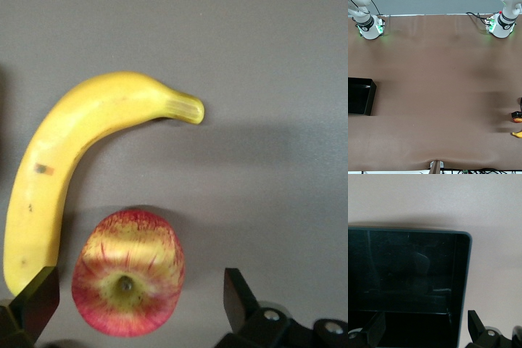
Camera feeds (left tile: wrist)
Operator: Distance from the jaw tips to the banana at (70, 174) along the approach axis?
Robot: 3.1 centimeters.
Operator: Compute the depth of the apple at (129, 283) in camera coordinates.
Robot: 16.4 centimeters.
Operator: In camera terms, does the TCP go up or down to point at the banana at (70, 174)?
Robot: Up.
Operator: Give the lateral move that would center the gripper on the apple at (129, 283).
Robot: 0.7 centimeters to the left.
